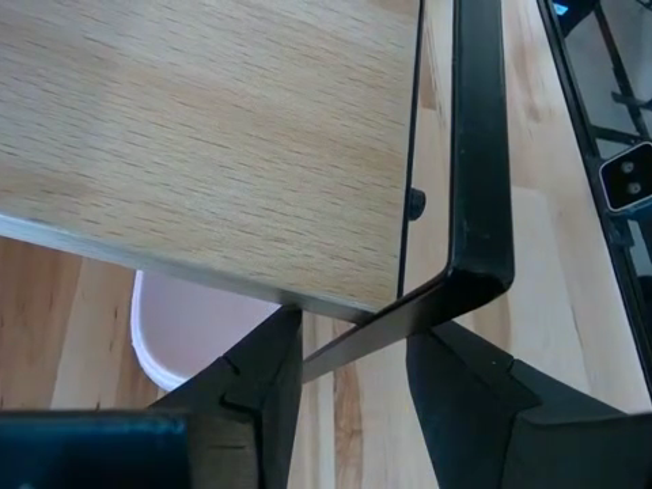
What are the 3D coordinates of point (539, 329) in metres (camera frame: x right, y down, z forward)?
(0.142, 0.056, 0.291)

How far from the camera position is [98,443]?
0.034 meters

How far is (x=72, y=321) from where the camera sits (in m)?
0.205

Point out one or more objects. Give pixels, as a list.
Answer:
- thin black bar (359, 338)

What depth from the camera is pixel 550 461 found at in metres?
0.052

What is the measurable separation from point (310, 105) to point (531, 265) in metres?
0.263

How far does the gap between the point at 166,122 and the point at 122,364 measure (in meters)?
0.155

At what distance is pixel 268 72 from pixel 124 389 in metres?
0.167

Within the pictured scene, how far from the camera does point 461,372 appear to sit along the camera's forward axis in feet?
0.244

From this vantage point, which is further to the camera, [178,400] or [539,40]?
[539,40]

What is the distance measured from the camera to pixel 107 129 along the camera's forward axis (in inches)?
3.39

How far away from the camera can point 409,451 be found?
0.231 meters

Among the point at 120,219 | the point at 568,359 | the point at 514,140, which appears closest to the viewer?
the point at 120,219

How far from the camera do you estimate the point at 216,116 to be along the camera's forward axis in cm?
9.3

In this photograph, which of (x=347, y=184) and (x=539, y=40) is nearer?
(x=347, y=184)

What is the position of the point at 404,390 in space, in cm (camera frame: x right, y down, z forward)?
(4.3, 8.1, 24.4)

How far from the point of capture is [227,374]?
6.7cm
